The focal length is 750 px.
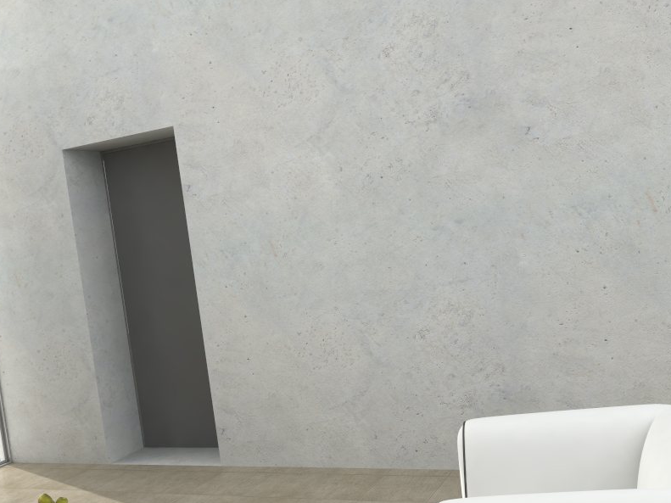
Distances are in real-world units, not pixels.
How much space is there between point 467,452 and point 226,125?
2.73 m

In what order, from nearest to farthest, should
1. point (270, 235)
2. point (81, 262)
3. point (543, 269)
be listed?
point (543, 269), point (270, 235), point (81, 262)

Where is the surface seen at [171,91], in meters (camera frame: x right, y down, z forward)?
(-0.98, -0.96, 4.56)

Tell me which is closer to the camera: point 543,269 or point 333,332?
point 543,269

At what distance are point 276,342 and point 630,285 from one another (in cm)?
198

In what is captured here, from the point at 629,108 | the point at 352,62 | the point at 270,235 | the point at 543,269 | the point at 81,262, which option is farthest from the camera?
the point at 81,262

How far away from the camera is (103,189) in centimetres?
528

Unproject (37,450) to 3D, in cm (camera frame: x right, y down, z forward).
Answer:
(-209, 140, 530)

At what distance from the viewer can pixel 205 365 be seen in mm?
5057

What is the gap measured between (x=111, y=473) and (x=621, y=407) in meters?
3.56

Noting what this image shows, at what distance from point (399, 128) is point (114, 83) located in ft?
6.28

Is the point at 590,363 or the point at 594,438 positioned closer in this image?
the point at 594,438

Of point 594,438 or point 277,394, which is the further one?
point 277,394

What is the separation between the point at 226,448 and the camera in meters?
4.61

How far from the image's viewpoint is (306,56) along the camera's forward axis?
416cm

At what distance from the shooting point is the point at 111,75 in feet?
15.6

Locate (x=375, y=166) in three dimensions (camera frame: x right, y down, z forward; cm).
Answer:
(21, -45, 404)

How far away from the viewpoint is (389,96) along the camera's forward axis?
3977 millimetres

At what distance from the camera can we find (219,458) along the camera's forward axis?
4809mm

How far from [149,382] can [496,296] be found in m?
2.66

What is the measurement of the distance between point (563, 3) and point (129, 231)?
3182mm

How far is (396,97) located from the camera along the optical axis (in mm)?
3960

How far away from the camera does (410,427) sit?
161 inches
